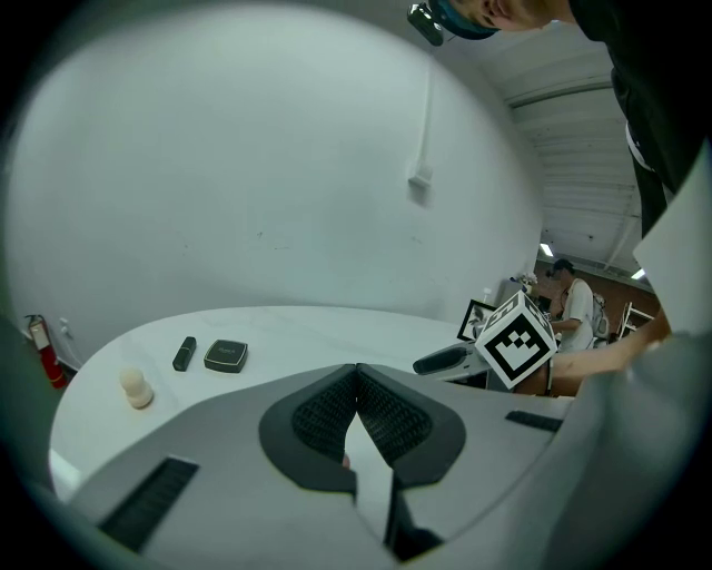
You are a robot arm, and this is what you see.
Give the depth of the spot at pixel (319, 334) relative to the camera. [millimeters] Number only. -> 423
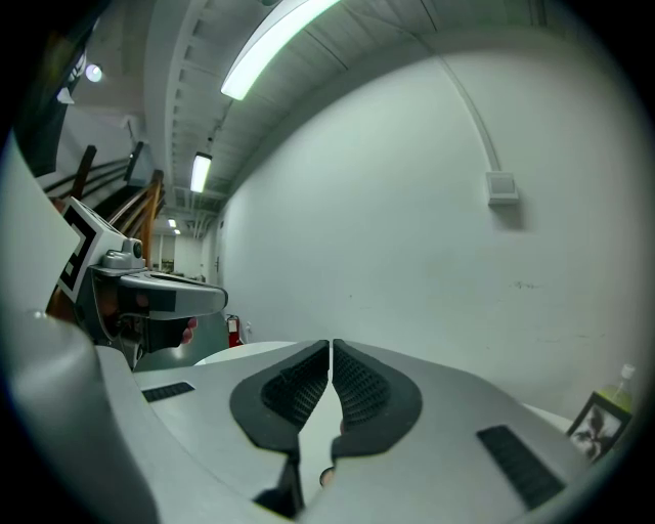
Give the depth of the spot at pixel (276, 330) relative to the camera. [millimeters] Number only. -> 1058
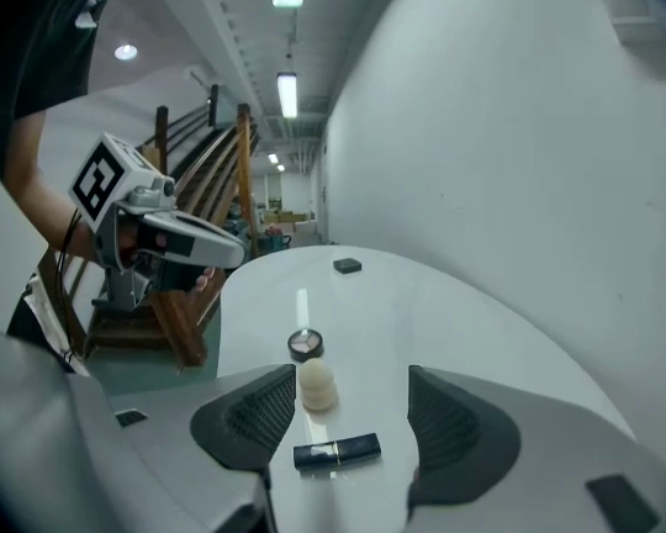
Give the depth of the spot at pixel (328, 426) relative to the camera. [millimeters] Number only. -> 154
